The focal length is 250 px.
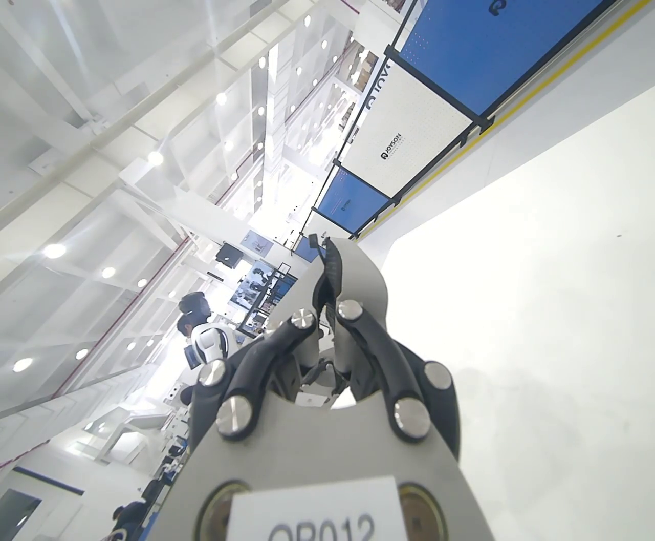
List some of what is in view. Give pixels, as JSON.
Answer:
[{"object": "black zip tie", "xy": [312, 239]}]

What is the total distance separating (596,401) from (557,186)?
28.9cm

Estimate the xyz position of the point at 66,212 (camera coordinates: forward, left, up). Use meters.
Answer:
(2.968, 3.515, 0.591)

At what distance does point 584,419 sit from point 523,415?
4.8 centimetres

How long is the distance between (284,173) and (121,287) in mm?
4661

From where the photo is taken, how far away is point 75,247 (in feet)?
12.346

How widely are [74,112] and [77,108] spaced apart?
0.237 ft

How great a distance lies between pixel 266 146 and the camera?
6.086 meters

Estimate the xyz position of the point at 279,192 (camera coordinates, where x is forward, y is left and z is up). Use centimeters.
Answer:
(627.9, 143.3, 175.8)

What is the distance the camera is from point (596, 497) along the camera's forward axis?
0.529 ft

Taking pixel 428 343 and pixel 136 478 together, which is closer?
pixel 428 343

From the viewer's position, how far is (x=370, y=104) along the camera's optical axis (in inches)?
94.68

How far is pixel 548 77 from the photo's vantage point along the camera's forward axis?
1.638 meters

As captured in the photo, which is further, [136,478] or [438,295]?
[136,478]

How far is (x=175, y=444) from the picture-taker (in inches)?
168.69

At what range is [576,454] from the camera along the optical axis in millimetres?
183

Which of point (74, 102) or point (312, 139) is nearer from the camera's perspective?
point (74, 102)

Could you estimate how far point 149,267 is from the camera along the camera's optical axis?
5.445 metres
